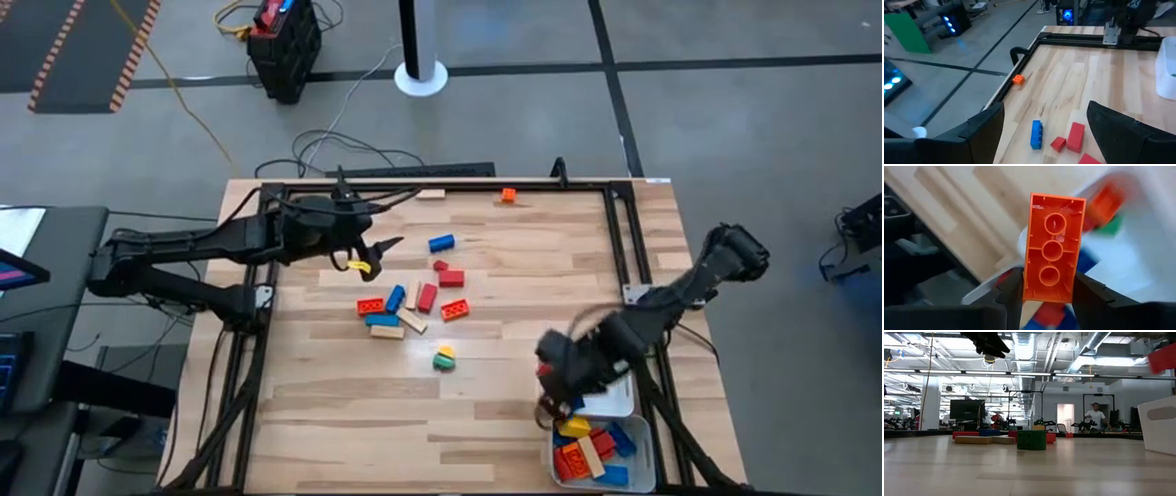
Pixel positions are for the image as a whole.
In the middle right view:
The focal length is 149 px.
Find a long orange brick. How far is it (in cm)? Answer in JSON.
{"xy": [1054, 248], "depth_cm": 9.4}
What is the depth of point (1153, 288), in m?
0.239
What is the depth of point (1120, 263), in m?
0.237
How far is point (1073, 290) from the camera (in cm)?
9.7
